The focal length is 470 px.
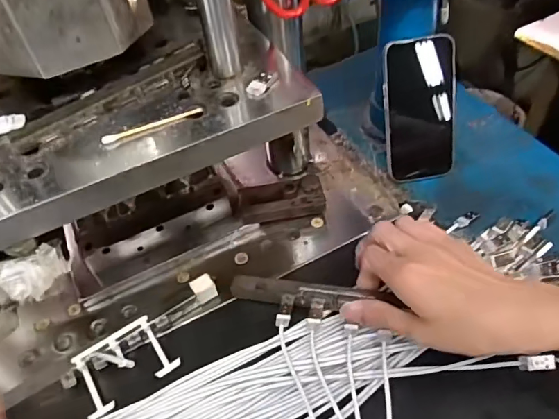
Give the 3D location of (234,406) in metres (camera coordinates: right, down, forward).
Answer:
(-0.035, 0.158, 0.370)

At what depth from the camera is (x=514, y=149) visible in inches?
20.65

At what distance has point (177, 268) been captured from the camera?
47.5 centimetres

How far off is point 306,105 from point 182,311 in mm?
226

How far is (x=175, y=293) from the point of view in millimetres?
457

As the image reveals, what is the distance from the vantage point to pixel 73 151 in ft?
1.031

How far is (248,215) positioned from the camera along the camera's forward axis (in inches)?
18.85

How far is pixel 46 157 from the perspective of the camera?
0.313m

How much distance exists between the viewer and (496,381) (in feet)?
1.200

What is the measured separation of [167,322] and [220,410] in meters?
0.098

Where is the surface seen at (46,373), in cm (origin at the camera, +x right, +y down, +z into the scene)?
(-20.1, 14.2, 40.6)

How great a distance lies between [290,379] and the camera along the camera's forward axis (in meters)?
0.366

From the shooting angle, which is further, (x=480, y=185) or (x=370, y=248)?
(x=480, y=185)

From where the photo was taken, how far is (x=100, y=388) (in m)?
0.393

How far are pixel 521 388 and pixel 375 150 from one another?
30.2 centimetres

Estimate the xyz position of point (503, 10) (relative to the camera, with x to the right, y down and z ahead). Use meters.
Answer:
(0.773, -0.684, 1.602)

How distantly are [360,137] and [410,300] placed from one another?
29.2 centimetres

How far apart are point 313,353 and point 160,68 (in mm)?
251

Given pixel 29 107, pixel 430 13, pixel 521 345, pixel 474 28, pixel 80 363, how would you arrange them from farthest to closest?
pixel 474 28, pixel 430 13, pixel 80 363, pixel 29 107, pixel 521 345

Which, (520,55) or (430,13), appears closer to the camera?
(430,13)

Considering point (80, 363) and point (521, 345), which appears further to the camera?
point (80, 363)

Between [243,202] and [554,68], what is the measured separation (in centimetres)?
66.9

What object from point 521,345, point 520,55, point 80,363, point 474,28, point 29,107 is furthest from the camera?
point 474,28
